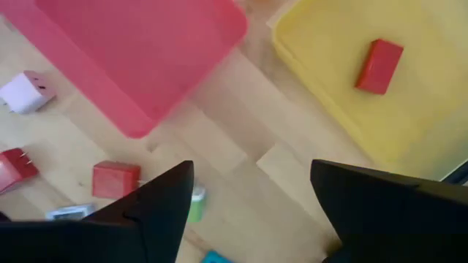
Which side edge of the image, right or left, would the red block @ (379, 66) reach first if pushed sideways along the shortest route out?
Right
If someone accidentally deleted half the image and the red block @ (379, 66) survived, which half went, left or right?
Left
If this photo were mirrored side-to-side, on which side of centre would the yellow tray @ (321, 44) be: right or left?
Left
